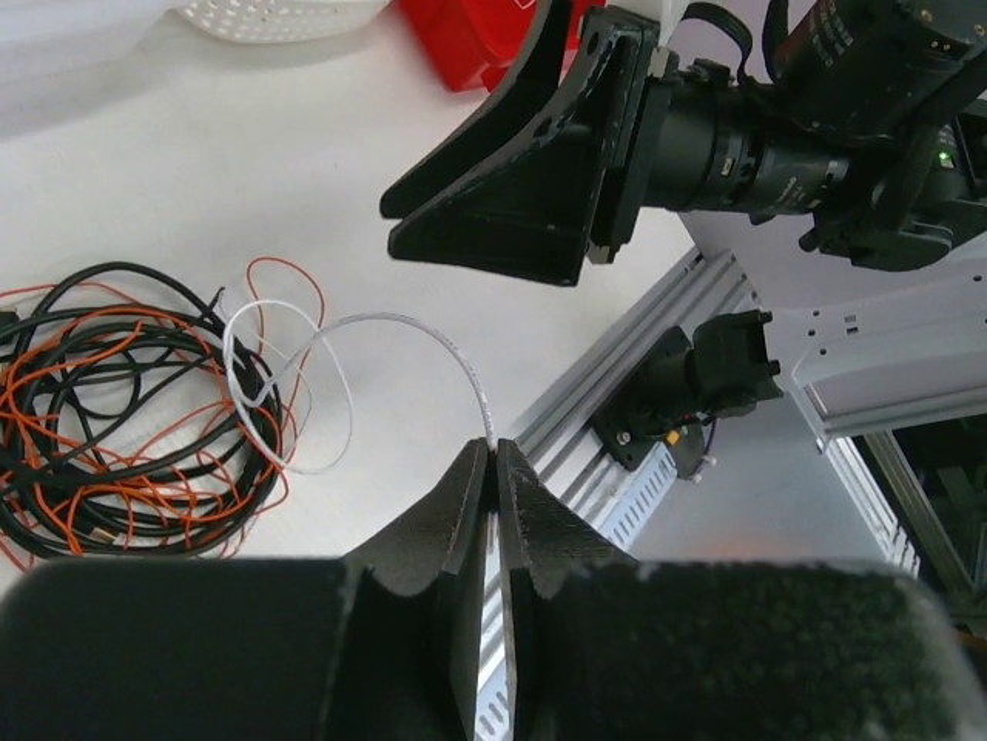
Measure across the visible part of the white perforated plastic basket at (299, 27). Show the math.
Actual size ≈ 14.3 cm
Edge pixels: (192, 21), (367, 21)
Size in pixels = 367 - 192 = 175 px
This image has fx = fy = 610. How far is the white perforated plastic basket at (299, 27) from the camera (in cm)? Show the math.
Distance from the camera = focal length · actual size / size in pixels = 610 · 14.3 / 175 = 49.8 cm
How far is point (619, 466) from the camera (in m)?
0.592
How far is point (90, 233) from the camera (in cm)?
36.9
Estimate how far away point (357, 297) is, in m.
0.469
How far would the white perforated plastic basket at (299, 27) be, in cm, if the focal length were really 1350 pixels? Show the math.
Distance from the camera = focal length · actual size / size in pixels = 1350 · 14.3 / 175 = 110.3 cm
